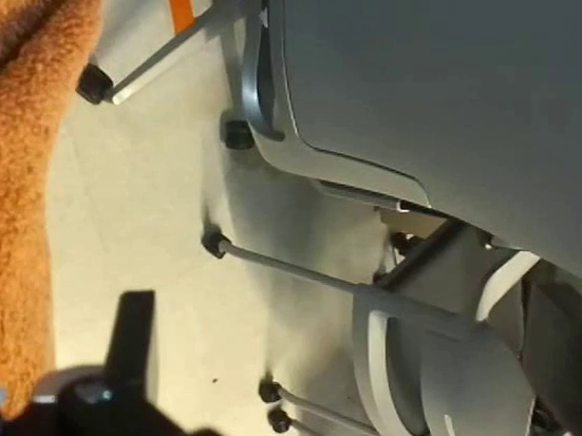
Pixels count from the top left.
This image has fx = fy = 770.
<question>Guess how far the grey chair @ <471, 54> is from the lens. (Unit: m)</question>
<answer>0.885 metres.</answer>
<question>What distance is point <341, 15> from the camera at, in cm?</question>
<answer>99.9 centimetres.</answer>
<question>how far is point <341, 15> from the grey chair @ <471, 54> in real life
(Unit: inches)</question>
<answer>7.6 inches.</answer>
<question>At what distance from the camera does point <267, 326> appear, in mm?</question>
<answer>1964 millimetres.</answer>
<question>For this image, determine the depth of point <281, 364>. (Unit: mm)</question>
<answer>2037 millimetres.</answer>
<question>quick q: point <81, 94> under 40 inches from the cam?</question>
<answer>No.</answer>
